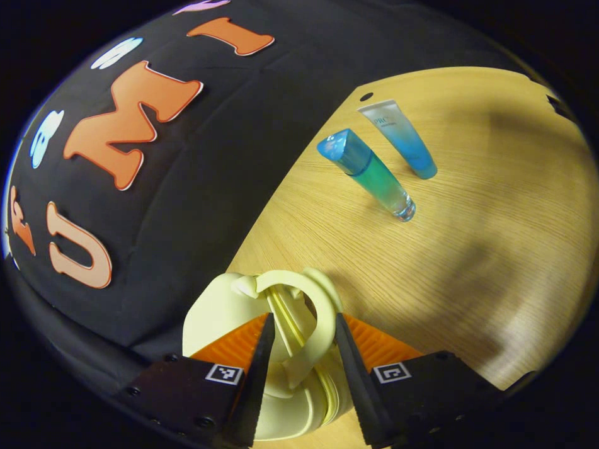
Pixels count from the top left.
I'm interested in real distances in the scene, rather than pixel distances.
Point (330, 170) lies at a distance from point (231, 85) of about 17 inches.
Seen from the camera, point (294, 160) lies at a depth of 26 inches.
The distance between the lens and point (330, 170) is 18 inches.
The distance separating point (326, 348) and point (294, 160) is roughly 25 inches.
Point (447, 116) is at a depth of 9 inches.
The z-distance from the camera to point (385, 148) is 13 inches.
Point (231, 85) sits 17 inches from the camera.
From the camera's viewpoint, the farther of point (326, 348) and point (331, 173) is point (331, 173).
